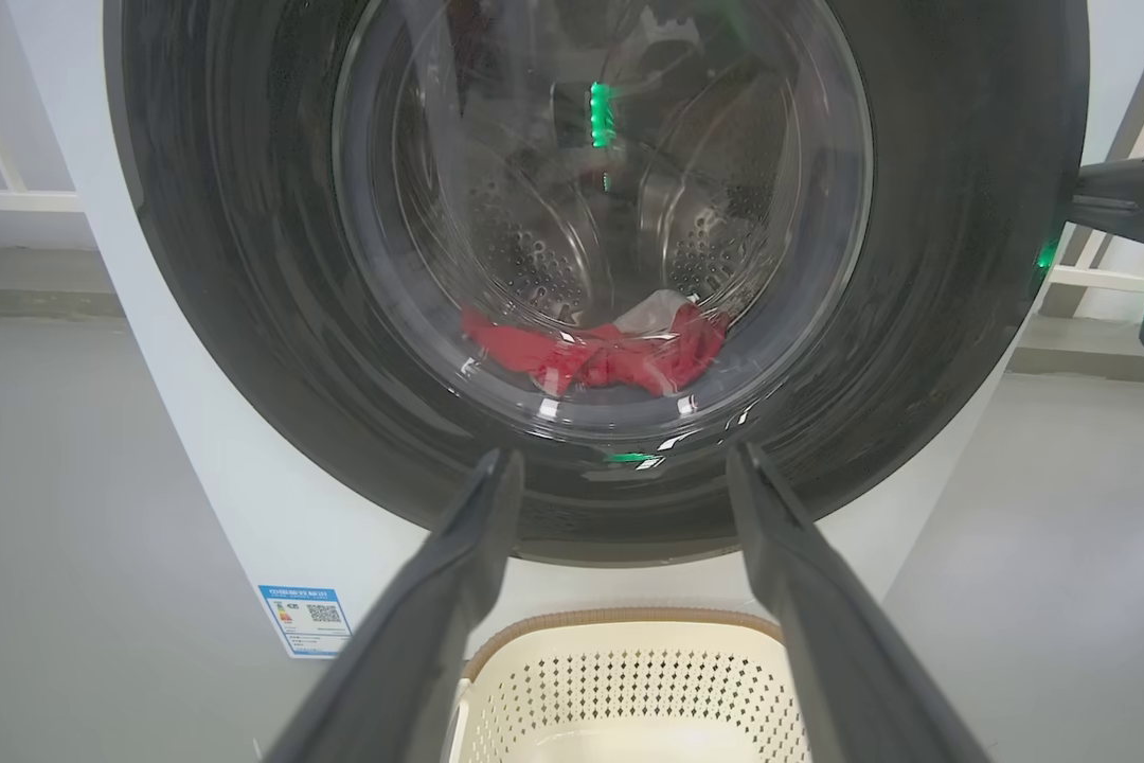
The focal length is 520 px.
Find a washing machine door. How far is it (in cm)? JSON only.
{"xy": [229, 264], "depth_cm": 27.4}
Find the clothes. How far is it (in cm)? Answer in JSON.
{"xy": [600, 355], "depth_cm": 41.4}
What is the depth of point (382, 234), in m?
0.326
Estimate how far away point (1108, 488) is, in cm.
94.2
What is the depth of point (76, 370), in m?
0.972
